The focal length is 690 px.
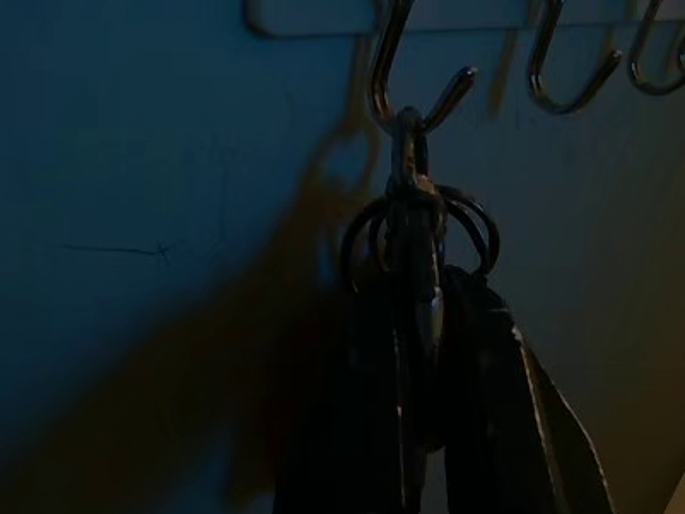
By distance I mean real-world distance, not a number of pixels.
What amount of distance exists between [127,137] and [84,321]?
0.095ft

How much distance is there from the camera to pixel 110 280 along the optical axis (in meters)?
0.103

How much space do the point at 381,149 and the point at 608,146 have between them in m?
0.103

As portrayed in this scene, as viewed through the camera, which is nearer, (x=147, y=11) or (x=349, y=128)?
(x=147, y=11)

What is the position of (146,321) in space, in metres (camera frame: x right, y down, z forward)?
(-0.031, 0.010, 0.111)

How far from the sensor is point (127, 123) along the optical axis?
0.093m

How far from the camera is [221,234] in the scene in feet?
0.371

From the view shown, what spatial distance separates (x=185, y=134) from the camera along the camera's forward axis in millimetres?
100

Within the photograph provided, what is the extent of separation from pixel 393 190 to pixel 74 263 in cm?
4.8

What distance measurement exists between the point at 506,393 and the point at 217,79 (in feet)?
0.193

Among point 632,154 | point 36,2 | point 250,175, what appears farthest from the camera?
point 632,154

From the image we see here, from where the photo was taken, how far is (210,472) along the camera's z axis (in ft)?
0.448

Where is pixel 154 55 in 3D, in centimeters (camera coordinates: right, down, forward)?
(-2.5, -2.7, 9.0)

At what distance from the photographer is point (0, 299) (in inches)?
3.67

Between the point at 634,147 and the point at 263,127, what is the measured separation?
15.0 centimetres

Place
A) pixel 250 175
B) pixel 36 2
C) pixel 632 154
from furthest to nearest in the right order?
pixel 632 154, pixel 250 175, pixel 36 2

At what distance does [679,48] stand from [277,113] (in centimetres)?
15.2

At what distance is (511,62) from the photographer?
0.475 feet

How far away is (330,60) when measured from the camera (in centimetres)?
11.0

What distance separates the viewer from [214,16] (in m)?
0.093

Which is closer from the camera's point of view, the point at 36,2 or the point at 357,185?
the point at 36,2

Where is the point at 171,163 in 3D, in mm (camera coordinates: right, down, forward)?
(-25, -14, 100)
